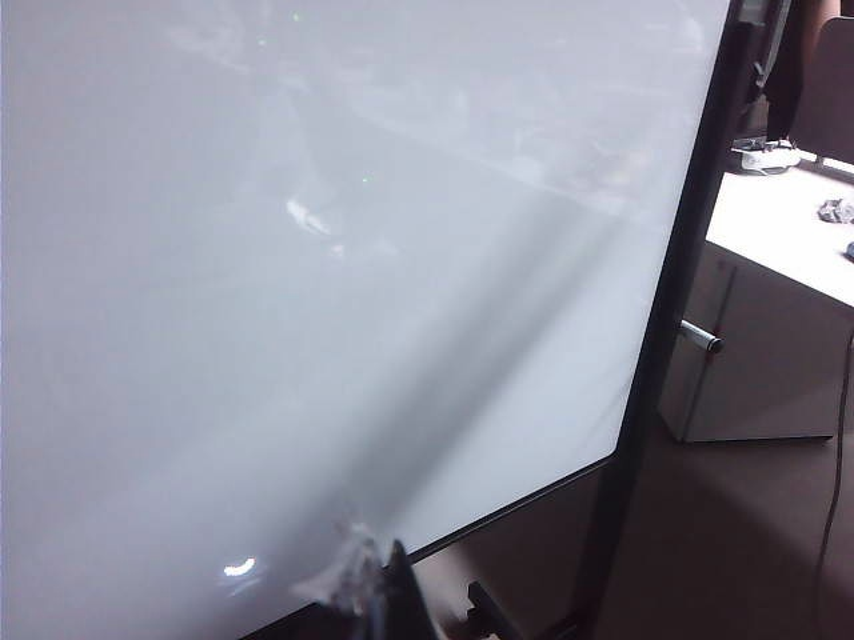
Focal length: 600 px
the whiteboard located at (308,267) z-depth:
16 in
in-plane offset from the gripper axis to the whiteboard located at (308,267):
Left by 3 in; down by 3 in
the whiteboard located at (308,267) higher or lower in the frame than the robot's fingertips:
Higher
